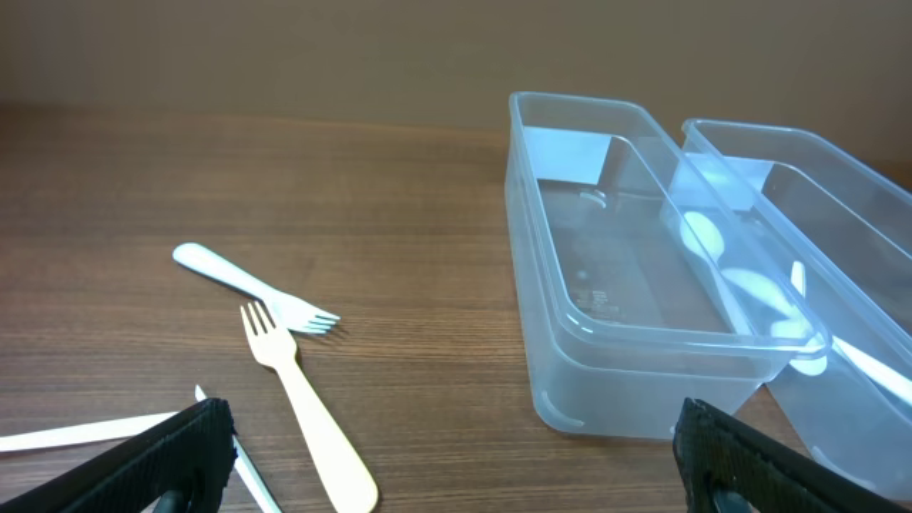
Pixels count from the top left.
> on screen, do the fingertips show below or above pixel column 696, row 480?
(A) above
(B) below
(A) above
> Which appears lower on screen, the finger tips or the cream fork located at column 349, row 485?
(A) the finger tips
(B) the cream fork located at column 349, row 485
(B) the cream fork located at column 349, row 485
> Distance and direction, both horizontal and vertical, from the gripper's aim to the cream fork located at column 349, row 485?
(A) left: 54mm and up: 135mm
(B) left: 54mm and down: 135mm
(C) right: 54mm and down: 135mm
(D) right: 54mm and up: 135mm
(B) left: 54mm and down: 135mm
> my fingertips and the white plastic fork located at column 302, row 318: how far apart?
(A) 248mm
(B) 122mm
(A) 248mm
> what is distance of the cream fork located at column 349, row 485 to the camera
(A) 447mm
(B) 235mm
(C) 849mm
(B) 235mm
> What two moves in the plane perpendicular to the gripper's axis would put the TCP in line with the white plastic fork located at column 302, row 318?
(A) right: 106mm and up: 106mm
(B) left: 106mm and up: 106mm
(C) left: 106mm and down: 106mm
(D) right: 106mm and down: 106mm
(C) left: 106mm and down: 106mm
